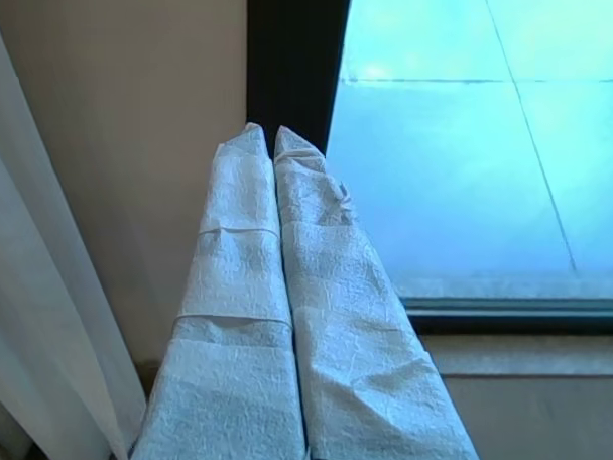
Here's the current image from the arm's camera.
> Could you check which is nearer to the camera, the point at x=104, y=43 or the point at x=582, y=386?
point at x=104, y=43
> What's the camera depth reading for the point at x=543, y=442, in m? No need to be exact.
1.3
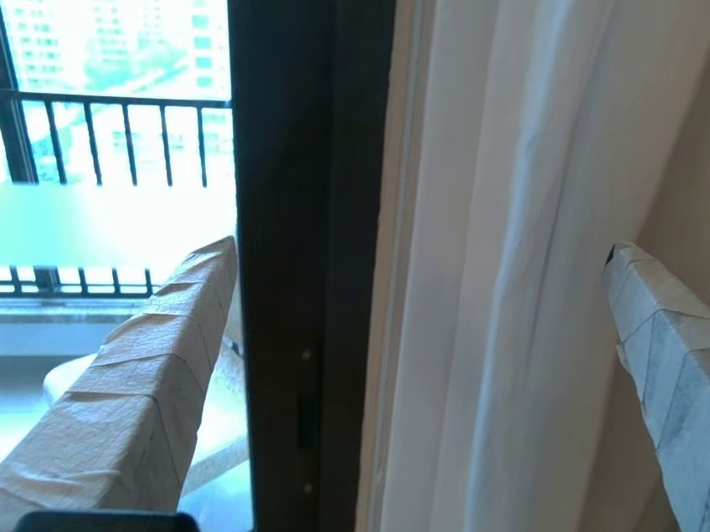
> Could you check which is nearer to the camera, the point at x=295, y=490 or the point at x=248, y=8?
point at x=248, y=8
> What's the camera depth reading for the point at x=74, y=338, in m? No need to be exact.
2.0
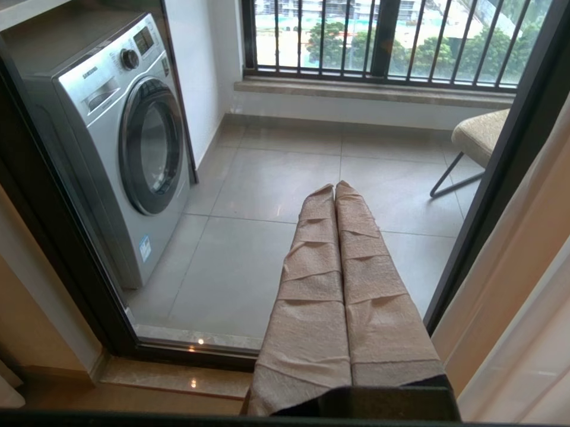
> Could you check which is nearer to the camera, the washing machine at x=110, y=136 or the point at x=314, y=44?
washing machine at x=110, y=136
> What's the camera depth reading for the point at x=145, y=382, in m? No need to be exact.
1.2
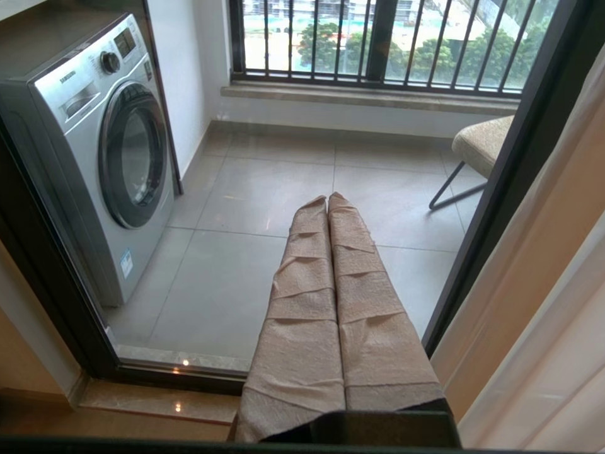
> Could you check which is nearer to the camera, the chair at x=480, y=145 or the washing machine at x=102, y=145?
washing machine
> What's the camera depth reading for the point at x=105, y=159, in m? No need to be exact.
1.1
